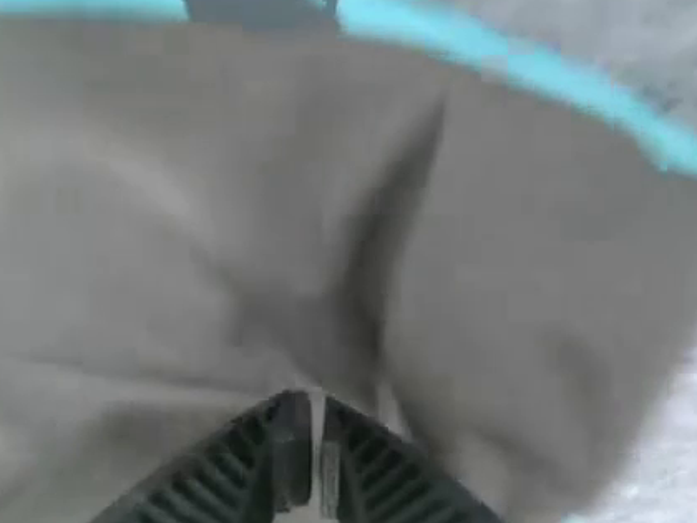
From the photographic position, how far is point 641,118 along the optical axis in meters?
0.151

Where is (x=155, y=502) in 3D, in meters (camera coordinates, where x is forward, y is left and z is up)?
(0.100, 0.026, -0.032)

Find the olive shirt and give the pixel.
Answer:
[148,226]

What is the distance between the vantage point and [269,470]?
4.56 inches

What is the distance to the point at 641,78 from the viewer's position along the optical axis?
15.0cm

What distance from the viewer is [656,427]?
178 millimetres

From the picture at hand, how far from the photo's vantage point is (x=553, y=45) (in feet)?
0.488

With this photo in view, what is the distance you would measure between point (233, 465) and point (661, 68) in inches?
4.40

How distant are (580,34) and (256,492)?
10.6 cm

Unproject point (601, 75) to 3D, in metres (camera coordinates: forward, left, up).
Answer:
(0.151, -0.051, 0.037)

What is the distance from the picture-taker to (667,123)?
0.153 meters

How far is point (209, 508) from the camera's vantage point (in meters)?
0.100

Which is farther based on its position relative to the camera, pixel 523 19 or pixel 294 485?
pixel 523 19

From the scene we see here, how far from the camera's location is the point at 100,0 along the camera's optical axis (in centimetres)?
13.4

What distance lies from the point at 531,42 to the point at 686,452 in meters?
0.106
